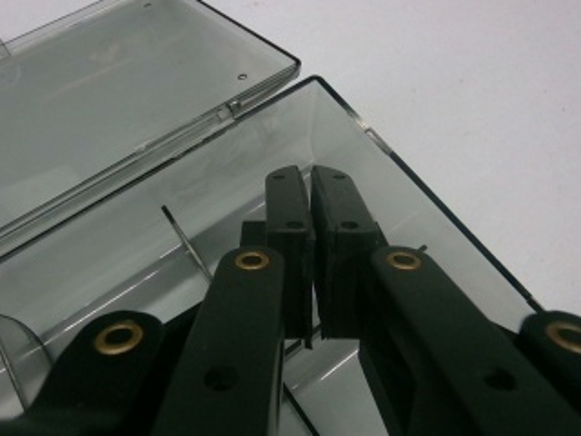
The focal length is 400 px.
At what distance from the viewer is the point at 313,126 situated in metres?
0.143

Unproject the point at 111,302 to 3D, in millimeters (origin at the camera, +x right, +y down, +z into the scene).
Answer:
(-64, 30, 137)

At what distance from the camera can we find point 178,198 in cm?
13.8

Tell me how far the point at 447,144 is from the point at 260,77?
0.089 m

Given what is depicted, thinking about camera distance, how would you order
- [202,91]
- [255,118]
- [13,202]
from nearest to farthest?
[255,118] → [13,202] → [202,91]

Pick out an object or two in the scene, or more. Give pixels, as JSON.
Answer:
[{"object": "clear plastic box", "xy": [118, 182]}]

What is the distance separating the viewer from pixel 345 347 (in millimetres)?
134

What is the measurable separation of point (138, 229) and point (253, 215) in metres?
0.042

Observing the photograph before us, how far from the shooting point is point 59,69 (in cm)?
17.9

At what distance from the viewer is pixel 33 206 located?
15.1cm

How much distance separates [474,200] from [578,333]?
0.353 ft

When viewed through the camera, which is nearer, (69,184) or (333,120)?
(333,120)

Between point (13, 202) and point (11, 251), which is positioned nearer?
point (11, 251)

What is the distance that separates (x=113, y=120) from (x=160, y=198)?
6.4 centimetres

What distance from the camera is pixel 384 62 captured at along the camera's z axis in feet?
0.624

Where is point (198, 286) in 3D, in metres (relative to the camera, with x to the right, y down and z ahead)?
(-0.033, 0.025, 0.141)

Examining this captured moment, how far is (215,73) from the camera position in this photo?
18.3 centimetres

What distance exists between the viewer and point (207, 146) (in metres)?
0.119
